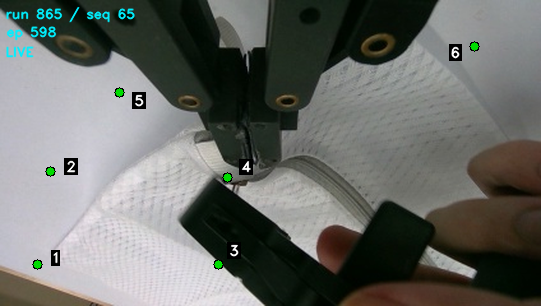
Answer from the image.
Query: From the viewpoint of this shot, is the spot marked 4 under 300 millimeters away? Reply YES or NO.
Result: YES
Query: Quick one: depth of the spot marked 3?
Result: 261 millimeters, roughly.
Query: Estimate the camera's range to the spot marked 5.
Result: That's 156 millimeters.
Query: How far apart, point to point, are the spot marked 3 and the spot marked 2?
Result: I'd say 157 millimeters.
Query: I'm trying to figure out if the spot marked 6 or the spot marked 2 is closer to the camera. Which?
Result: Looks like the spot marked 6.
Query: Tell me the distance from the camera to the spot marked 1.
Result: Depth: 292 millimeters.
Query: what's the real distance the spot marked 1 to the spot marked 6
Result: Roughly 414 millimeters in a straight line.
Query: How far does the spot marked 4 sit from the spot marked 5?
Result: Estimated: 87 millimeters.
